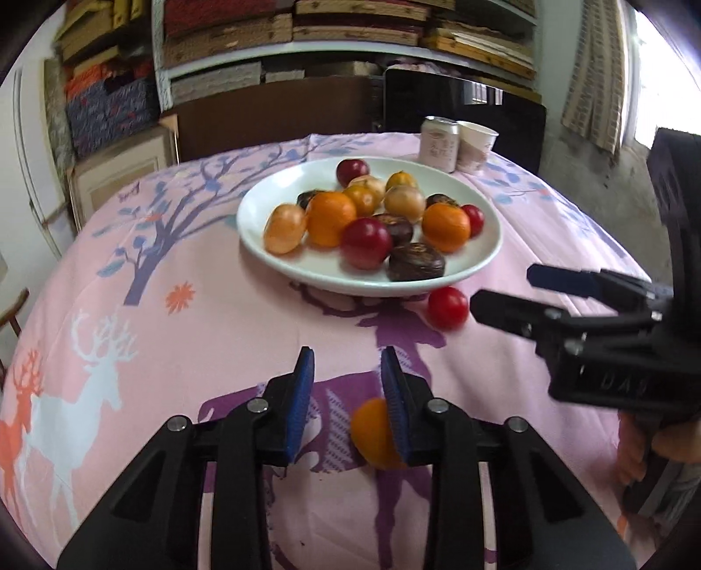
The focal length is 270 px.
The Euclidean distance from the loose orange at 373,432 to the paper cup at 476,146 measures 43.8cm.
The Euclidean distance from the drink can at 439,144 to the loose red fruit at 448,308 measures 31.4cm.
The Euclidean distance from the surface at 339,439 to the surface at 243,220 measures 18.6cm.
